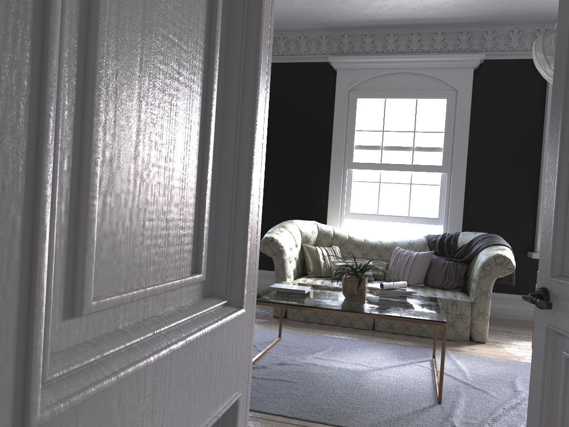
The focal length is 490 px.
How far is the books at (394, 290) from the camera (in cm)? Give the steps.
Edge pixels: (377, 289), (415, 291)
Physical size ≈ 32.6 cm
Apparent size = sqrt((415 - 377)^2 + (291 - 289)^2) = 38 px
Distance from the camera = focal length * physical size / apparent size = 490 * 32.6 / 38 = 420.4 cm
